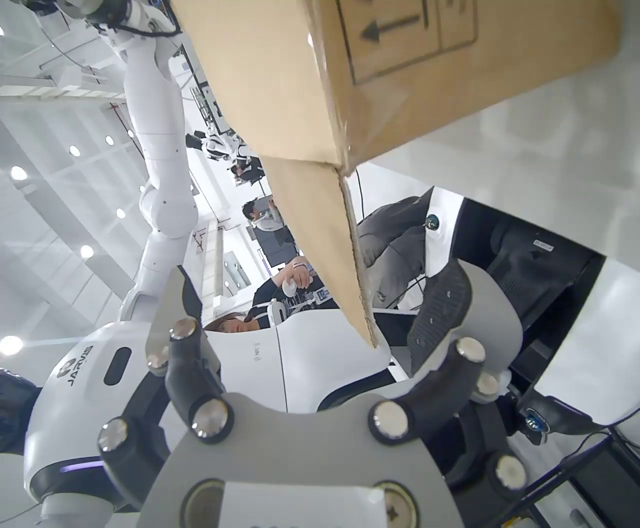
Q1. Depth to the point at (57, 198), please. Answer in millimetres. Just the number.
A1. 3828

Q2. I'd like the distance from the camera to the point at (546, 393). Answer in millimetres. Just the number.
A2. 454

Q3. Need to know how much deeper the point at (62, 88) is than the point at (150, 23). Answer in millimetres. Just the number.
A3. 3666

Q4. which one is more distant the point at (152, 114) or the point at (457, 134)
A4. point at (152, 114)

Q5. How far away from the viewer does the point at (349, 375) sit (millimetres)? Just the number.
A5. 393

